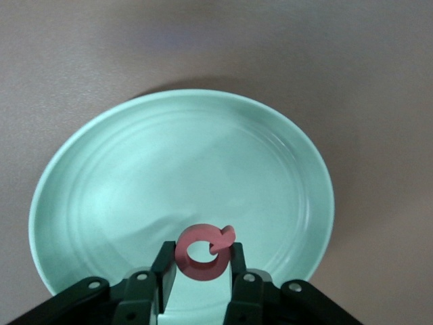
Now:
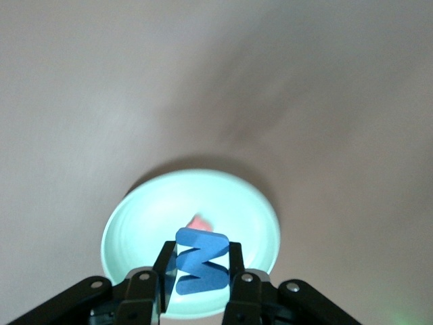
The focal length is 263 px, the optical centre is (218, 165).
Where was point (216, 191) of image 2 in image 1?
[261, 157]
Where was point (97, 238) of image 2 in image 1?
[33, 173]
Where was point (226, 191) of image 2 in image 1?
[274, 164]
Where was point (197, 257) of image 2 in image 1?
moved
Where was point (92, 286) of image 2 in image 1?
on the gripper
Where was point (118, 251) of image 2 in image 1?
[66, 206]
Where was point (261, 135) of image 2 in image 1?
[350, 99]
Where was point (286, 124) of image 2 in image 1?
[386, 97]
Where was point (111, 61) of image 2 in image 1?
out of view
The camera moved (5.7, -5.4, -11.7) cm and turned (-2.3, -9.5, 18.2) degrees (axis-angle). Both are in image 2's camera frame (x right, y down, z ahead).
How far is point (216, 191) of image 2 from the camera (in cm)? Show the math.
In image 1: (261, 157)
Lens distortion: small
With the camera's turn undone = (261, 157) rotated by (2.3, 9.5, -18.2) degrees = (300, 125)
Disparity in x = 300 - 216 = 84 px
Pixels from centre = 300 - 218 = 82 px
Depth = (focal length · move right - pixels from centre · move ahead) / disparity = (263 · 5.7 - 82 · (-11.7)) / 84 = (1499.1 - (-959.4)) / 84 = 2458.5 / 84 = 29.3 cm
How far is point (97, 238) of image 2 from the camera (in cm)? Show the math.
In image 1: (33, 173)
Lens distortion: small
With the camera's turn undone = (33, 173) rotated by (2.3, 9.5, -18.2) degrees = (101, 208)
Disparity in y = 208 - 238 = -30 px
Pixels from centre = 208 - 165 = 43 px
Depth = (focal length · move down - pixels from centre · move ahead) / disparity = (263 · (-5.4) - 43 · (-11.7)) / (-30) = (-1420.2 - (-503.1)) / (-30) = -917.1 / (-30) = 30.6 cm
